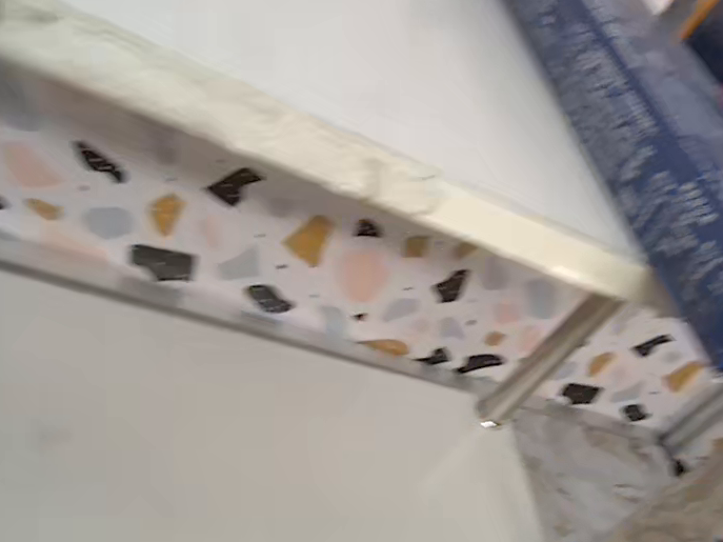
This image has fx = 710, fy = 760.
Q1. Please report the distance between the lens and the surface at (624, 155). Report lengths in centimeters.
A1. 26

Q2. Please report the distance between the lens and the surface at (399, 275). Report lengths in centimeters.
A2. 68

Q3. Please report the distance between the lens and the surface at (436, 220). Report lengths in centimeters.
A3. 21

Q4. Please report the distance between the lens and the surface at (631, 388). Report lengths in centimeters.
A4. 84

